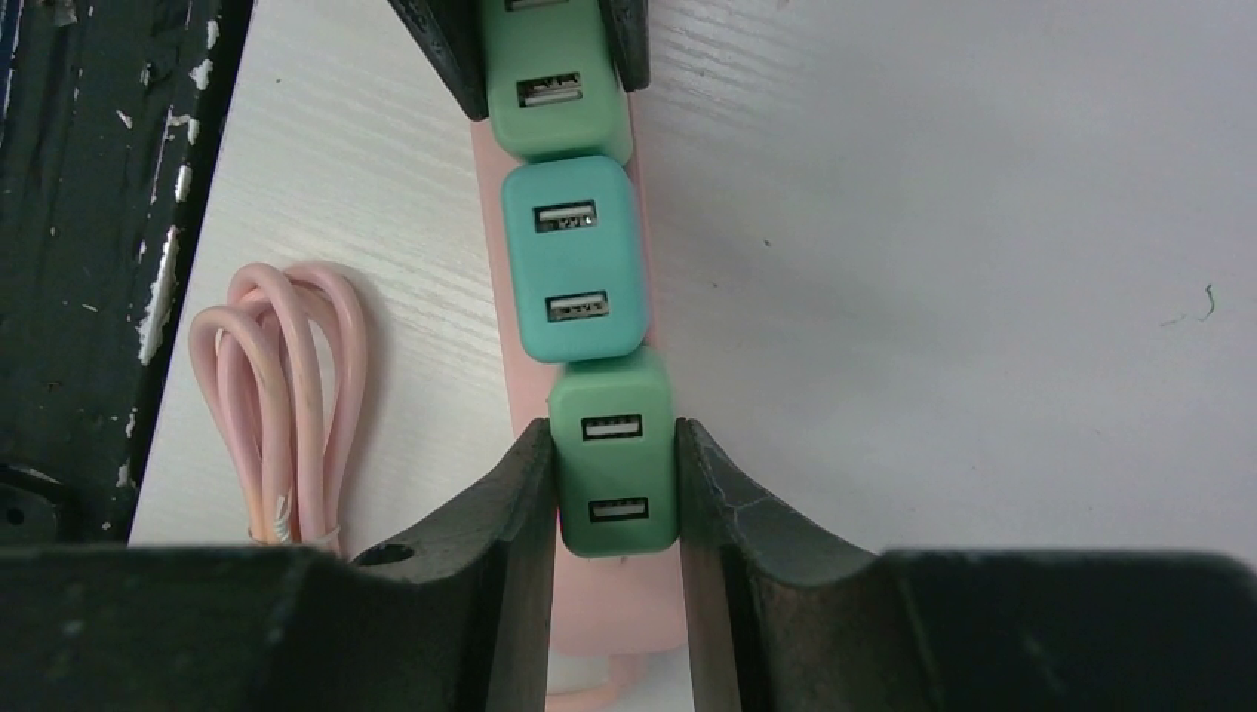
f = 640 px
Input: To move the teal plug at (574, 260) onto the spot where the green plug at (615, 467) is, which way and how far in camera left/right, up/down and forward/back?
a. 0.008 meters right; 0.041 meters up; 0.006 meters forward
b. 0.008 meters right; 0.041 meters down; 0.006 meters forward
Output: b. 0.008 meters right; 0.041 meters down; 0.006 meters forward
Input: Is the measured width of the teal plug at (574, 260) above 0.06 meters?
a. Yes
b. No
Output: b. No
